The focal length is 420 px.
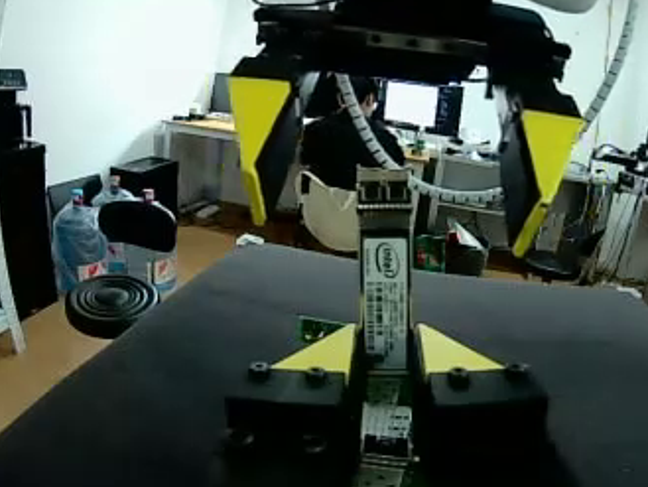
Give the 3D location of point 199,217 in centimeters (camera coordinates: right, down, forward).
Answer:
(-92.3, -16.6, 298.6)

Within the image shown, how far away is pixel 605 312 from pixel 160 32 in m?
2.791

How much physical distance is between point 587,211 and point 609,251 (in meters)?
0.355

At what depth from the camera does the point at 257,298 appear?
0.527m

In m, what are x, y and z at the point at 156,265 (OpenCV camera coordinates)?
(-0.775, 0.122, 1.814)

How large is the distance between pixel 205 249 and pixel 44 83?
1363mm

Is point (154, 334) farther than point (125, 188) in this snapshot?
No

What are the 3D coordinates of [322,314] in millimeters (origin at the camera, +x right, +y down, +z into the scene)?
(-4, 87, 506)

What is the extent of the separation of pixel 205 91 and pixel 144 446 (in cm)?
315.5

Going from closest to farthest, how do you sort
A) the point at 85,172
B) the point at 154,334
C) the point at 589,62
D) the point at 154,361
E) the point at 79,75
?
the point at 154,361 → the point at 154,334 → the point at 79,75 → the point at 85,172 → the point at 589,62

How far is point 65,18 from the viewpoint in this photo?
1.613m

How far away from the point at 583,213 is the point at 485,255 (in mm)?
733

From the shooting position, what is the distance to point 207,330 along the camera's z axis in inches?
17.49

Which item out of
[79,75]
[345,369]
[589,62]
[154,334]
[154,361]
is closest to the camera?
[345,369]

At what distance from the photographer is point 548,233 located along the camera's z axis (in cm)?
257.3

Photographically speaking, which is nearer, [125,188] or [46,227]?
[46,227]

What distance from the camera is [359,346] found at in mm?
112

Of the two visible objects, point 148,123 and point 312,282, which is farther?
point 148,123

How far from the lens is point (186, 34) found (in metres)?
2.584

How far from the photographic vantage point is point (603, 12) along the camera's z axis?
7.087 ft

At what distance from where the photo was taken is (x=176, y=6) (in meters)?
2.388

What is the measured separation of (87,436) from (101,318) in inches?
35.00

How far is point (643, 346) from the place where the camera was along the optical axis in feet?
1.372
